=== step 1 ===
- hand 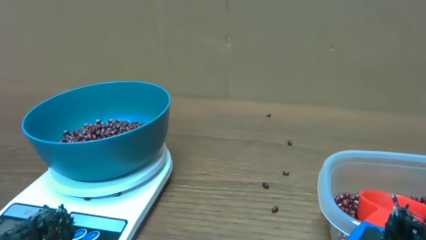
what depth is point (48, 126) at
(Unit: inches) 16.0 inches
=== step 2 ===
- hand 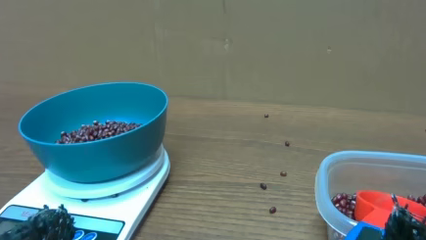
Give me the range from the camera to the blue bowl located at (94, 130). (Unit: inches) 17.1 inches
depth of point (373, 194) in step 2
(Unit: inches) 12.4 inches
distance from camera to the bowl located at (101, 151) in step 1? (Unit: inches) 12.7 inches
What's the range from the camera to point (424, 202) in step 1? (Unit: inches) 12.1 inches
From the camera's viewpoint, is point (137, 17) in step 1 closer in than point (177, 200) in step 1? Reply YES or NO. NO
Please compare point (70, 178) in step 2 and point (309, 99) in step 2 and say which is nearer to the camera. Point (70, 178) in step 2
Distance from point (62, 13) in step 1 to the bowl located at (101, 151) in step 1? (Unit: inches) 19.4 inches
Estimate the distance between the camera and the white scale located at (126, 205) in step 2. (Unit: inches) 13.8 inches
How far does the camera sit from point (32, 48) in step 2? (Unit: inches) 29.3 inches
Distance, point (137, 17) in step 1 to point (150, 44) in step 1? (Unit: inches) 2.3 inches
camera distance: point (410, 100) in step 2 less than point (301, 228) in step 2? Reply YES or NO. NO
